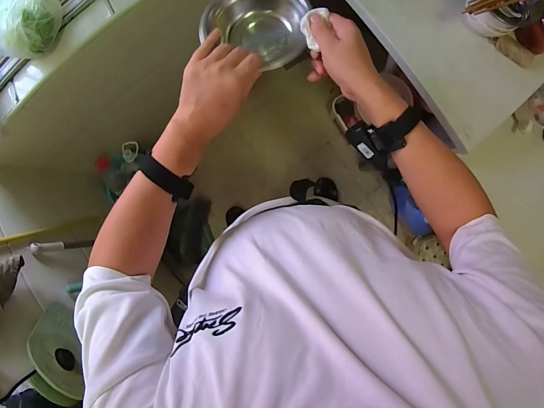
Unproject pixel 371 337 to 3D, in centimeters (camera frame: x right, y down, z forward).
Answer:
(7.6, 10.9, 24.6)

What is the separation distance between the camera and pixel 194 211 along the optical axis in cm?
134.9

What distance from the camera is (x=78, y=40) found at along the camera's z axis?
55.4cm

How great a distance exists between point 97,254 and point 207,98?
226 mm

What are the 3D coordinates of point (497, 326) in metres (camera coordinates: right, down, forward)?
(0.181, 0.109, 0.219)

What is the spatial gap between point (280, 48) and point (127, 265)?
1.168 ft

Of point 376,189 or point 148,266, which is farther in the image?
point 376,189

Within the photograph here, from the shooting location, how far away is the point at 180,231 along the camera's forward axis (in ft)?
4.275

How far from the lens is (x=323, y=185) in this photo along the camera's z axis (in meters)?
1.377

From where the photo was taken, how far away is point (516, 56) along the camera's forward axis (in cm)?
51.8

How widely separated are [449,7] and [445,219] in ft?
1.559

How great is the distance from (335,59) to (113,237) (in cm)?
33.7

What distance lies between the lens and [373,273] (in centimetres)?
30.6

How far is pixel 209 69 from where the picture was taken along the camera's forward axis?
1.206ft

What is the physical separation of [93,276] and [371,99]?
1.259 ft

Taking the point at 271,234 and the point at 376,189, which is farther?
the point at 376,189

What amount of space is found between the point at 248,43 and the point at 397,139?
26.2 cm

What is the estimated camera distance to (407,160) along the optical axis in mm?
384

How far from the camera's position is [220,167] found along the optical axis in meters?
1.395

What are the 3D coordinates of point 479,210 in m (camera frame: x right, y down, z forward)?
(0.252, 0.013, 0.355)
